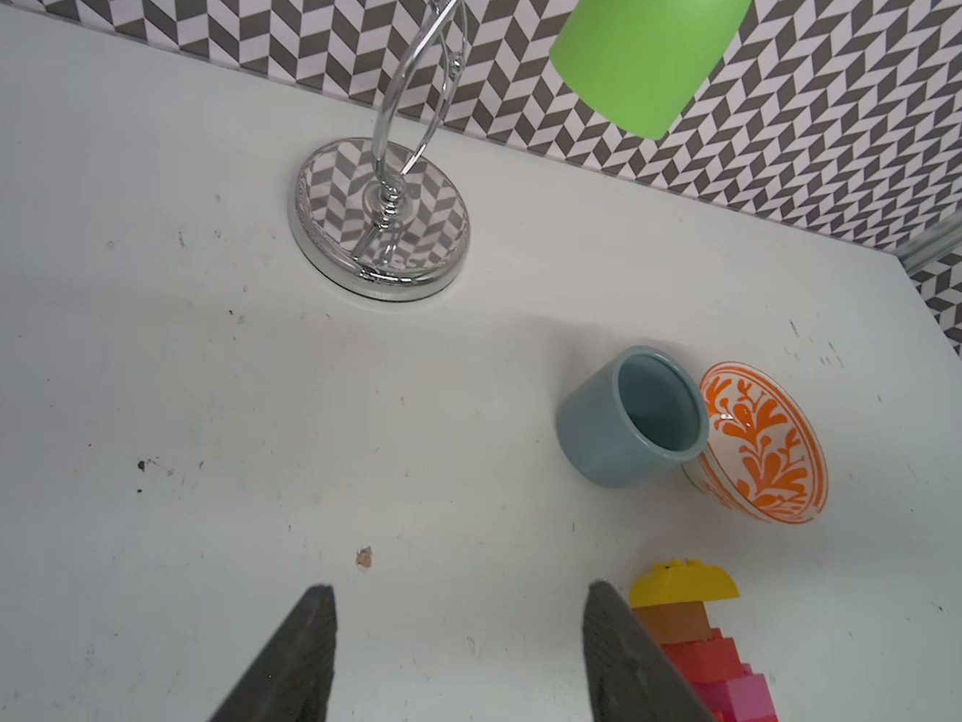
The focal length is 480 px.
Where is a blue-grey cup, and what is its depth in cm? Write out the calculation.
Pixel: (618, 420)
Endpoints: (577, 468), (691, 379)
Apparent size = sqrt((691 - 577)^2 + (468 - 379)^2) = 145 px
Physical size ≈ 9.7 cm
Distance from the camera = focal length * physical size / apparent size = 480 * 9.7 / 145 = 32.1 cm
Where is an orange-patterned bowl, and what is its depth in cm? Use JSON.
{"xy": [758, 469], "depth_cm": 39.4}
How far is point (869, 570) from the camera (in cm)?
40.8
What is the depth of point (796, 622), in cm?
35.9
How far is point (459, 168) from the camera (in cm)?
47.5
